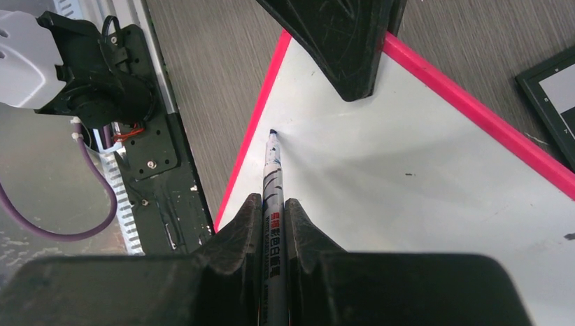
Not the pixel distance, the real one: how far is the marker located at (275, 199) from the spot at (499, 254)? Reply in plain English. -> Best guess: 10.3 centimetres.
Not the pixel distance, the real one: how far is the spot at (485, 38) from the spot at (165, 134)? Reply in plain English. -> Best guess: 38.4 centimetres.
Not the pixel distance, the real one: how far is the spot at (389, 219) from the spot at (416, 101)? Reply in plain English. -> Best guess: 6.9 centimetres.
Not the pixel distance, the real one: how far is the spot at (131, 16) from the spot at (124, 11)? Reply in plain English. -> Best guess: 1.4 centimetres.
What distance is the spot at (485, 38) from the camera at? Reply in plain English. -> Its depth is about 32.6 centimetres.
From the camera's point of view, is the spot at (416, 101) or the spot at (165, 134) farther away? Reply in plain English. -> It's the spot at (165, 134).
